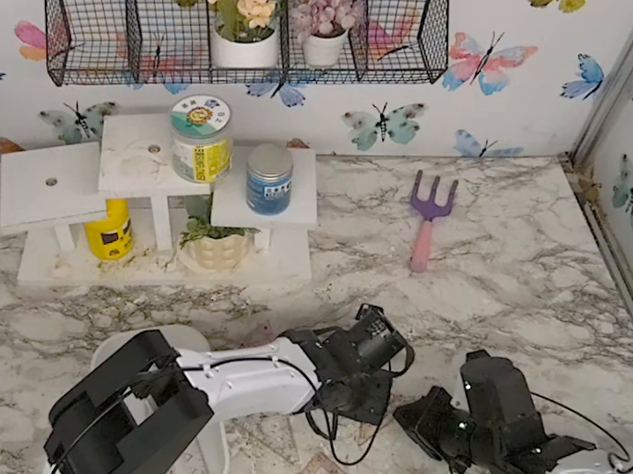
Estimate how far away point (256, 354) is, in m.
0.635
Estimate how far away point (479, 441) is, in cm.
74.8
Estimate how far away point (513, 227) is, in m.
1.139
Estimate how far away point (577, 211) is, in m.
1.161
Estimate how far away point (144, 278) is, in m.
1.061
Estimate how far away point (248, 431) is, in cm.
90.9
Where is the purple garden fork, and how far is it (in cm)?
(430, 208), 116.4 cm
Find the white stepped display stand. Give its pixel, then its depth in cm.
(112, 207), 97.9 cm
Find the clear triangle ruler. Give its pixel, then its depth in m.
(277, 431), 0.908 m
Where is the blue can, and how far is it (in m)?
(269, 166), 0.898 m
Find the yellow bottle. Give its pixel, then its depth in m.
(112, 237), 1.014 m
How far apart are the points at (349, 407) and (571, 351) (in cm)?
40.3
